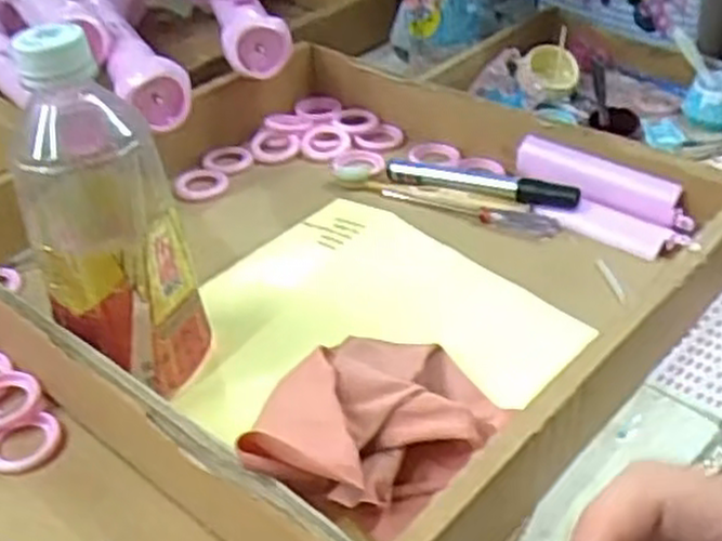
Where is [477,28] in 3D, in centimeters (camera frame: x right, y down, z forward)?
(9.6, -19.9, 70.8)

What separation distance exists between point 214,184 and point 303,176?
64mm

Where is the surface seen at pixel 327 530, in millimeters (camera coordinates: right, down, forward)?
(-12, 94, 312)

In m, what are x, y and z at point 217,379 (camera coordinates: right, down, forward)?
(-0.076, 0.057, 0.450)

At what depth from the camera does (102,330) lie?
1.332 ft

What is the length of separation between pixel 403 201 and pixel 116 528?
298mm

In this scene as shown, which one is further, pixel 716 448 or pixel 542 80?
pixel 542 80

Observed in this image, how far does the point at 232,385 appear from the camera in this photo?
0.449 metres

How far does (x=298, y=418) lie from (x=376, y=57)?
0.480 meters

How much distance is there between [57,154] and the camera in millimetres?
357

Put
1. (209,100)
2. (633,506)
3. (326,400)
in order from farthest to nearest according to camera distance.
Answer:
(209,100), (326,400), (633,506)

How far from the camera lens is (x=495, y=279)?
1.610 feet

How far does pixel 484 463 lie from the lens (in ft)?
1.100

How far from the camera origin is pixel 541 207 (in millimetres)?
554

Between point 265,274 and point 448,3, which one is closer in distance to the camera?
point 265,274

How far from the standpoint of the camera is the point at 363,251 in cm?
51.9

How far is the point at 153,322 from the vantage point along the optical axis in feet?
1.340

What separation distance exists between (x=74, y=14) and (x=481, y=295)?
1.160 feet

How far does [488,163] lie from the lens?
2.035 ft

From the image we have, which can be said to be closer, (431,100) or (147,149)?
(147,149)

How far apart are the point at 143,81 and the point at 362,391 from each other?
282 mm

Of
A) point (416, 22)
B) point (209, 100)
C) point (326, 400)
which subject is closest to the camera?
point (326, 400)

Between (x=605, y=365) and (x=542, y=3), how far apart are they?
467mm
